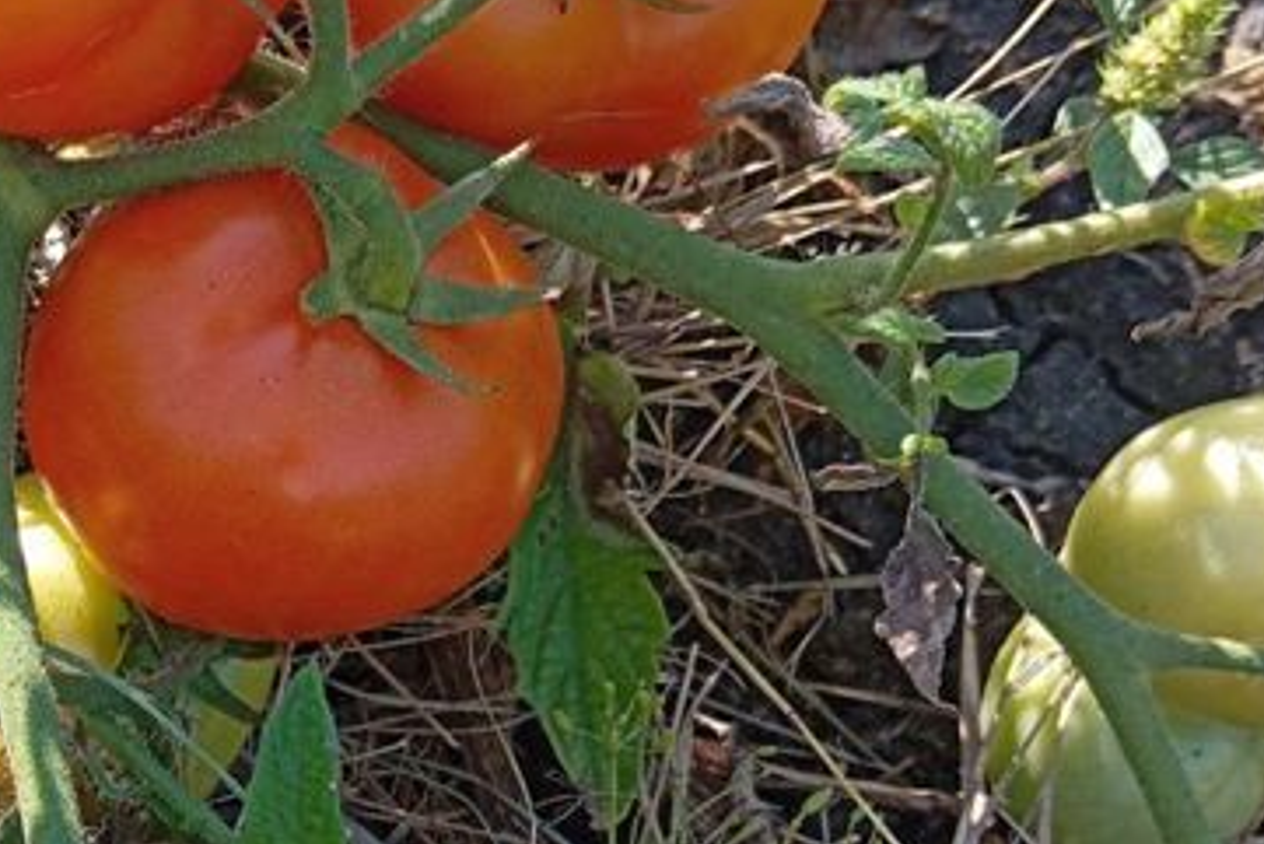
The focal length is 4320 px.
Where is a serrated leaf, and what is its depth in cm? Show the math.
Position in the image: (586, 642)
Edge pixels: (558, 464), (617, 821)
Apparent size = √((617 - 558)² + (821 - 464)²) = 362 px
True size ≈ 4.9 cm
Distance from the camera = focal length · true size / apparent size = 4320 · 4.9 / 362 = 58.5 cm
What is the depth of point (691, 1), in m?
0.536
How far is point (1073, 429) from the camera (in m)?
0.643
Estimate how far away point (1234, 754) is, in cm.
58.8
